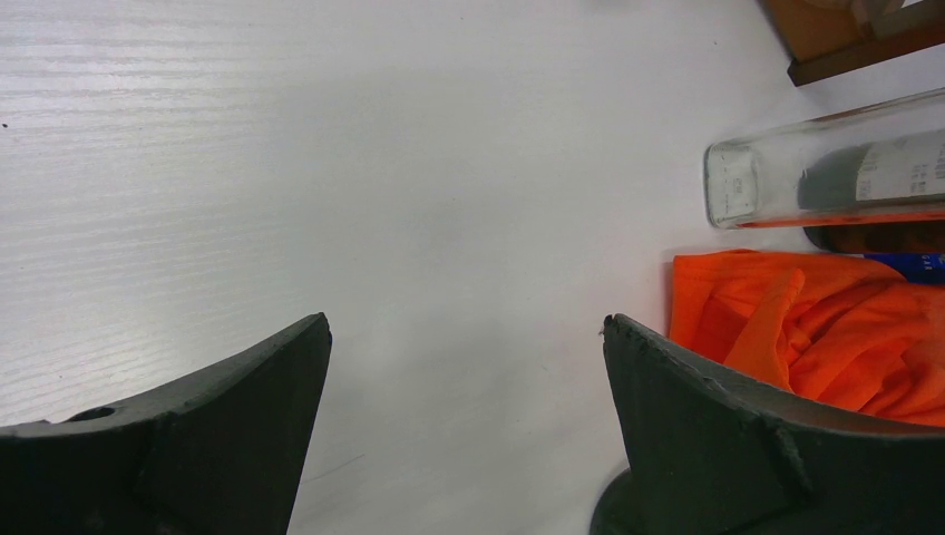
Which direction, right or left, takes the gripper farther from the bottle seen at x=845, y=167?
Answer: Left
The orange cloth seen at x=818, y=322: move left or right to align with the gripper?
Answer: Left
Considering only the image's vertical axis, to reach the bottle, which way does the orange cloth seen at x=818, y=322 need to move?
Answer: Up
